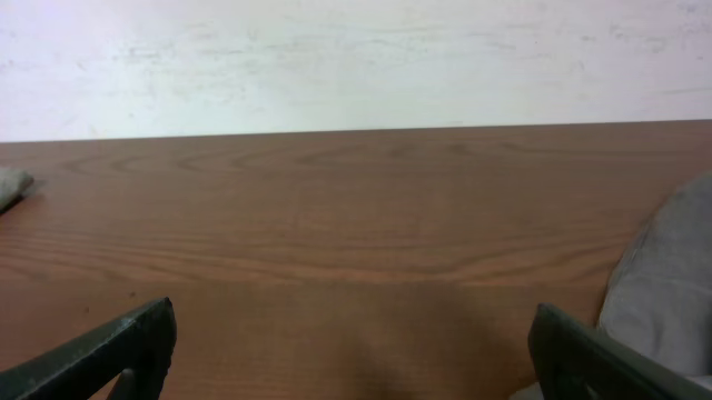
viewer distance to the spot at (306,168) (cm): 52
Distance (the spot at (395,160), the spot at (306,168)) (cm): 13
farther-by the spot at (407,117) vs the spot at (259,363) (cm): 33
